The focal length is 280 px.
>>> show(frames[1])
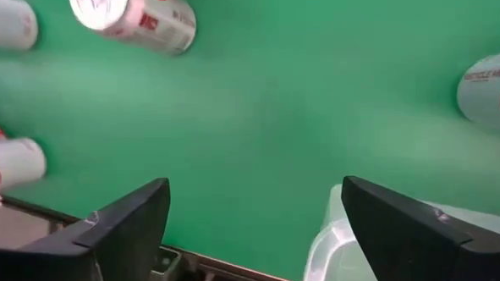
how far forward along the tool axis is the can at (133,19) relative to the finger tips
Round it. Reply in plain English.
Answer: Projected onto the approach axis, the distance from the fingertips to the can at (133,19) comes to 14 centimetres.
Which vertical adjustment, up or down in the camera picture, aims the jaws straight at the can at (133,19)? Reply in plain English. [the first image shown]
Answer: From the wrist cam's viewpoint, getting the tool on the can at (133,19) means going up.
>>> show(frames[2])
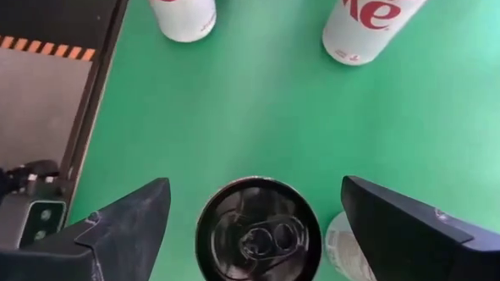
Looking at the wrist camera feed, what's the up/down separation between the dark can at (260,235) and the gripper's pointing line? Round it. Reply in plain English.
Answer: In end-effector coordinates, the vertical delta from the gripper's pointing axis to the dark can at (260,235) is 2 centimetres down.
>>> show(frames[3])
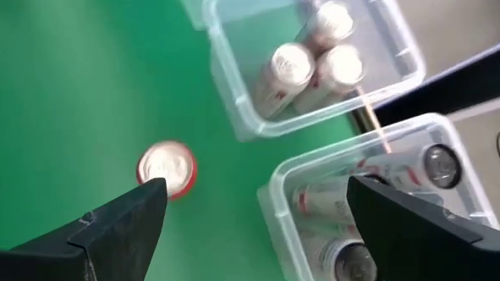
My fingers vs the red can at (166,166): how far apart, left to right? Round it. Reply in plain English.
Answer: In the left-right direction, the red can at (166,166) is displaced from the claw by 9 centimetres to the left.
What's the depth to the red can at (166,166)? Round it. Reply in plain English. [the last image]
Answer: The red can at (166,166) sits 29 centimetres from the camera.
